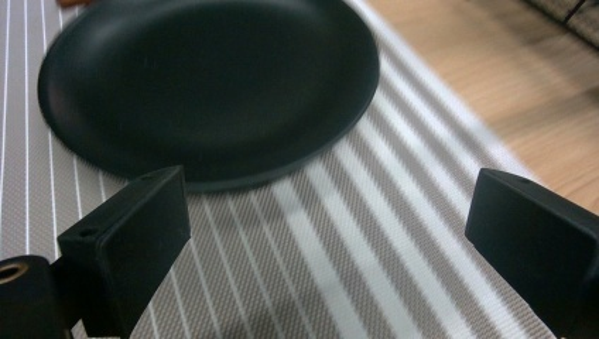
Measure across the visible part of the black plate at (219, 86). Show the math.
True size ~ 20.3 cm
Opposite edges: (38, 96), (372, 96)
Size in the image = 372 - 38 = 334 px
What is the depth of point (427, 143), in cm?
20.3
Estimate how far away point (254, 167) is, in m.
0.168
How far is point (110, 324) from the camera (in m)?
0.061
